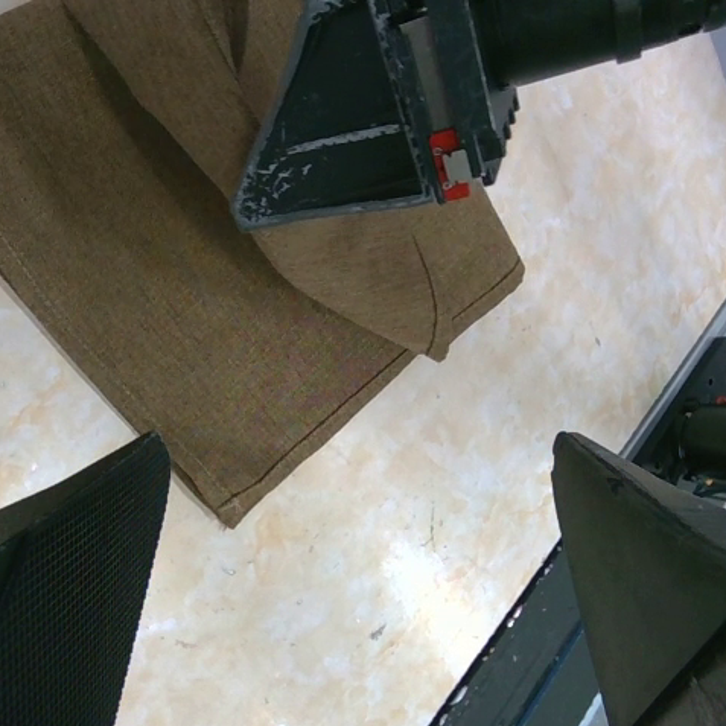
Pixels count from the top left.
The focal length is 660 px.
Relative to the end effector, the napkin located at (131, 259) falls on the left.
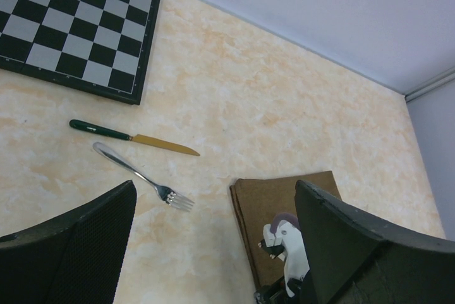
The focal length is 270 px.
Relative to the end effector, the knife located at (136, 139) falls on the left.
